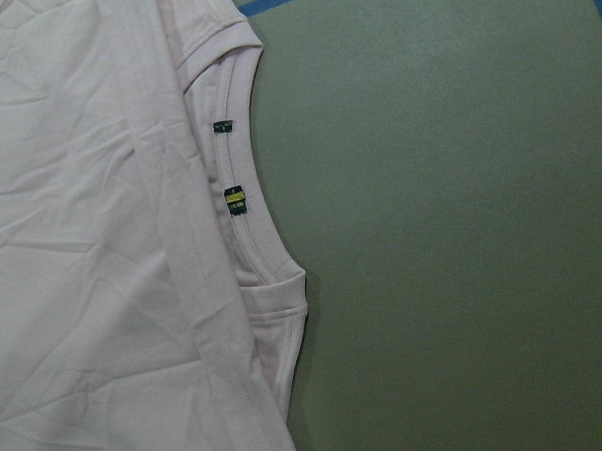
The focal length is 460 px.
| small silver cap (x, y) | Not in the image. |
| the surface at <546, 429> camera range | 9.2 inches. |
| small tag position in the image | <235, 198> |
